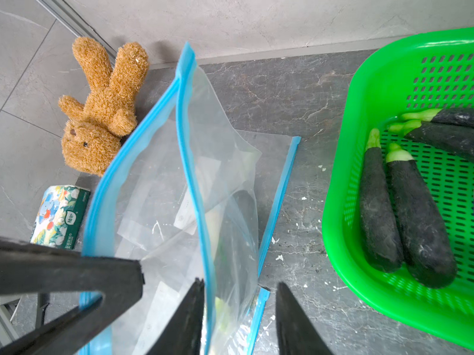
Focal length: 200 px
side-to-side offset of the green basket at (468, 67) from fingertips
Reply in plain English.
The horizontal offset in the image from the tool tip to the green basket at (468, 67) is 24 cm to the right.
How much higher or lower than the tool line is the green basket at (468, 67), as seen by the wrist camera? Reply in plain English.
In the gripper's frame, the green basket at (468, 67) sits relative to its pointing line, up or down, at 9 cm up.
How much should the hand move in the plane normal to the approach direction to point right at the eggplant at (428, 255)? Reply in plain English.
The in-plane displacement from the gripper axis to the eggplant at (428, 255) amounts to 19 cm to the right and 7 cm down.
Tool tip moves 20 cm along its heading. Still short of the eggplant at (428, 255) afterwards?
No
